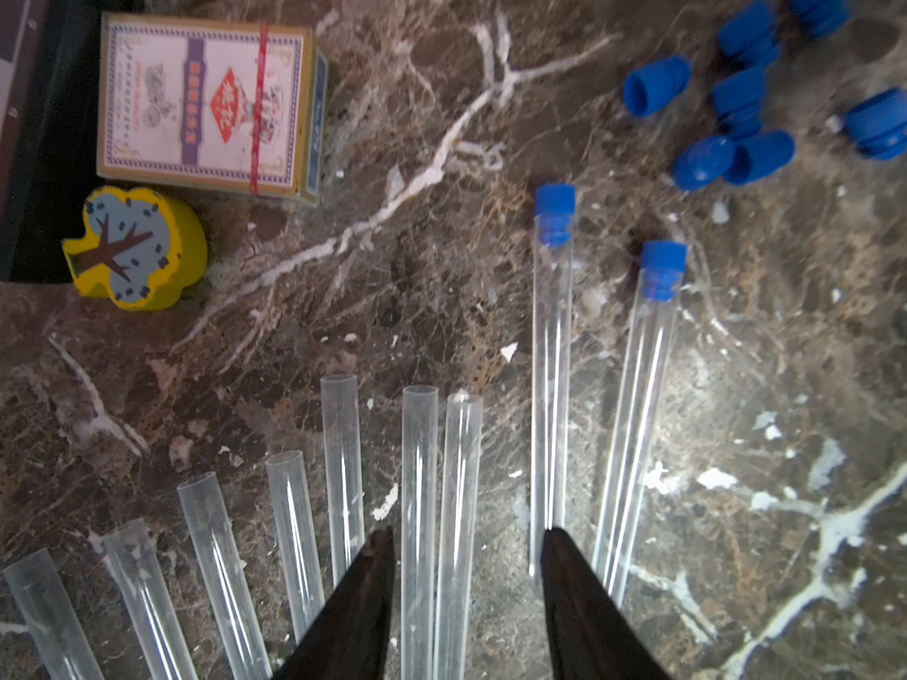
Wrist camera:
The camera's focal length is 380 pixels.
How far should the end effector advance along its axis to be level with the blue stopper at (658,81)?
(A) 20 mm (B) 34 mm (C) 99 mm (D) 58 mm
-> C
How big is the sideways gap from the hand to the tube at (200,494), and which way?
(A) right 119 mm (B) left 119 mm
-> B
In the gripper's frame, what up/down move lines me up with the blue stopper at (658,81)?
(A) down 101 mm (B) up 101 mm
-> B
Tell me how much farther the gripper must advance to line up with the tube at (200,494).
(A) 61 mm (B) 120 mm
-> A
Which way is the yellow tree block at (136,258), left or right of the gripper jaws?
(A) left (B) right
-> A
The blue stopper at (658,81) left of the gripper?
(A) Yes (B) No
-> B
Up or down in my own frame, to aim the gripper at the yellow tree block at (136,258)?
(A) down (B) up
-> B
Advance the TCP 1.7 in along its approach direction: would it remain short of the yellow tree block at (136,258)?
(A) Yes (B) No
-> A
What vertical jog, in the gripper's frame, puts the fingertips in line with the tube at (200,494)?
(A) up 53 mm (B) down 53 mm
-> B
